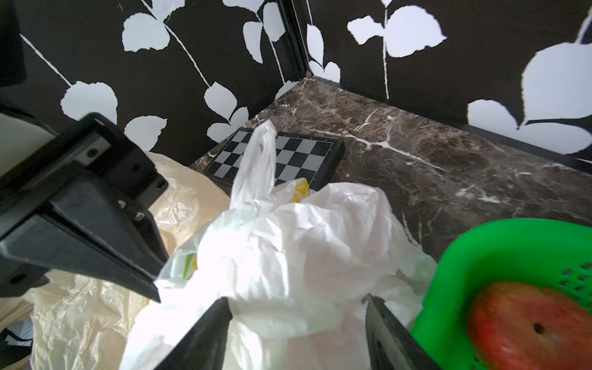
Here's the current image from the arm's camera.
Does the hand have to go higher or lower in its camera image to point at the bag located at column 294, row 253?
Answer: up
how much to nudge the hand left or right for the green basket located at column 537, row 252
Measure in inches.
Answer: 7.0 to the right
Seen from my wrist camera, is the apple above or below my line, and how far (inches)?
Answer: 2.1 down
